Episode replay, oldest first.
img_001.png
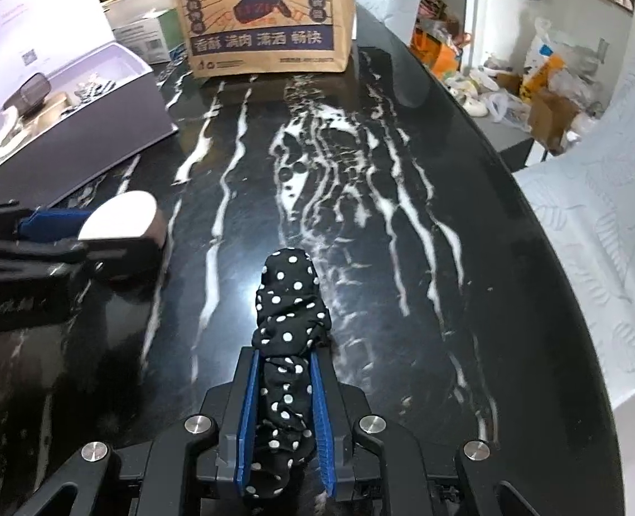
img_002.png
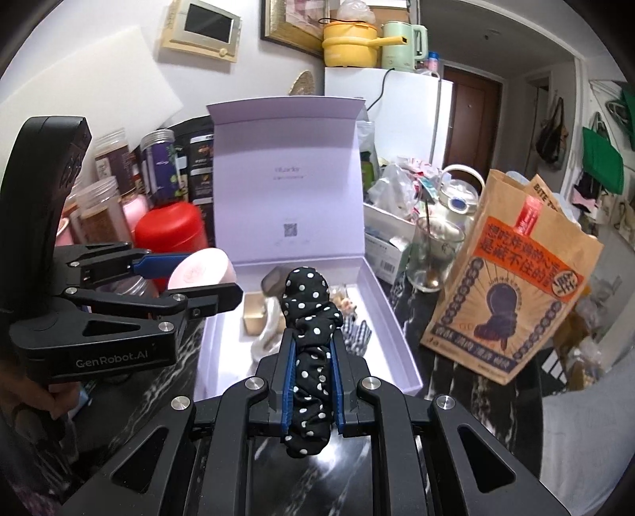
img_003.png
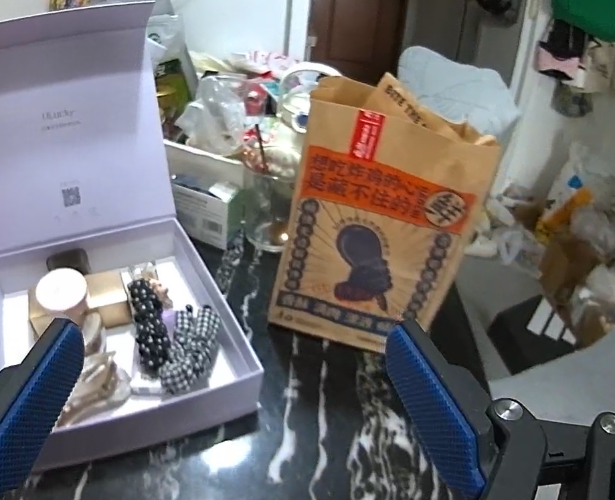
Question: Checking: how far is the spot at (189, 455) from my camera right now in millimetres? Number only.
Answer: 294

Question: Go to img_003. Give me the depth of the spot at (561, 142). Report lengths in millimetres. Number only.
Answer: 1789

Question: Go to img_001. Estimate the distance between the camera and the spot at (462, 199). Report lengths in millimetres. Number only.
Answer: 181

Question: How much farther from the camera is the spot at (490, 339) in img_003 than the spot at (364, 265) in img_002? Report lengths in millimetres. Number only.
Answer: 1032

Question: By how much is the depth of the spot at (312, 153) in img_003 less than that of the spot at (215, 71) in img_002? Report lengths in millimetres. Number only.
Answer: 115

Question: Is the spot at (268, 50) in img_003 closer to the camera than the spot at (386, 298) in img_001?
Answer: No.

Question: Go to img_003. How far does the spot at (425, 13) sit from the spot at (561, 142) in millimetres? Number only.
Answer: 1952

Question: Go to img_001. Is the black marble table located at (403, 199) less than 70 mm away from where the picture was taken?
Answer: No.

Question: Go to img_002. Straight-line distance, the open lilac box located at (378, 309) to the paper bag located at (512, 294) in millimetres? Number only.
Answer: 175

